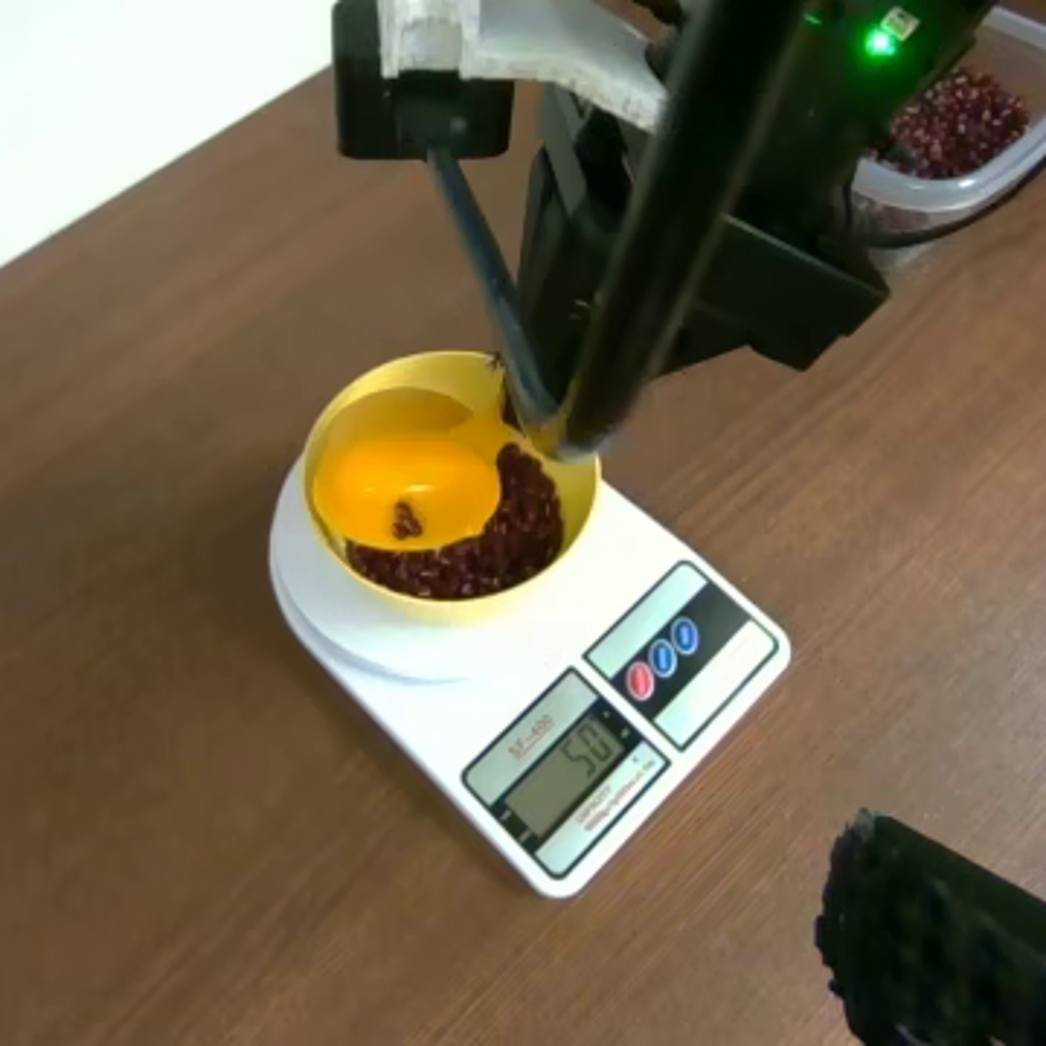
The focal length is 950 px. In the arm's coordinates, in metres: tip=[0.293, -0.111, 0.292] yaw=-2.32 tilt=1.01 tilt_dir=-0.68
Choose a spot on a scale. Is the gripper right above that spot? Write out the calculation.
Scale: at (556, 707)
Where the gripper would land: (482, 1033)
Offset right in the picture: about 0.035 m
Offset up in the picture: about 0.120 m
Picture right, in the arm's axes = (cos(yaw), sin(yaw)) = (cos(-2.32), sin(-2.32)) = (-0.681, -0.732)
Picture up, in the arm's axes = (-sin(yaw), cos(yaw)) = (0.732, -0.681)
Move = offset right * picture right + offset up * picture up = 0.035 * (-0.681, -0.732) + 0.120 * (0.732, -0.681) = (0.064, -0.107) m
Goal = tip + move = (0.293, -0.111) + (0.064, -0.107) = (0.357, -0.218) m
Distance to move = sqrt(0.064^2 + (-0.107)^2) = 0.125 m
Lined up (within 0.02 m)? 0.125 >= 0.02, so no
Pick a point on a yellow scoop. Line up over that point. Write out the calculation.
Yellow scoop: at (440, 477)
Where the gripper would land: (482, 1033)
Offset right in the picture: about -0.007 m
Offset up in the picture: about 0.171 m
Picture right, in the arm's axes = (cos(yaw), sin(yaw)) = (cos(-2.32), sin(-2.32)) = (-0.681, -0.732)
Picture up, in the arm's axes = (-sin(yaw), cos(yaw)) = (0.732, -0.681)
Move = offset right * picture right + offset up * picture up = -0.007 * (-0.681, -0.732) + 0.171 * (0.732, -0.681) = (0.130, -0.111) m
Goal = tip + move = (0.293, -0.111) + (0.130, -0.111) = (0.423, -0.222) m
Distance to move = sqrt(0.130^2 + (-0.111)^2) = 0.171 m
Lined up before moving (within 0.02 m)? 0.171 >= 0.02, so no
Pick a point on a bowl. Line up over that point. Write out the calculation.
Bowl: at (451, 373)
Where the gripper would land: (482, 1033)
Offset right in the picture: about -0.003 m
Offset up in the picture: about 0.248 m
Picture right, in the arm's axes = (cos(yaw), sin(yaw)) = (cos(-2.32), sin(-2.32)) = (-0.681, -0.732)
Picture up, in the arm's axes = (-sin(yaw), cos(yaw)) = (0.732, -0.681)
Move = offset right * picture right + offset up * picture up = -0.003 * (-0.681, -0.732) + 0.248 * (0.732, -0.681) = (0.184, -0.167) m
Goal = tip + move = (0.293, -0.111) + (0.184, -0.167) = (0.477, -0.278) m
Distance to move = sqrt(0.184^2 + (-0.167)^2) = 0.248 m
Lined up before moving (within 0.02 m)? 0.248 >= 0.02, so no
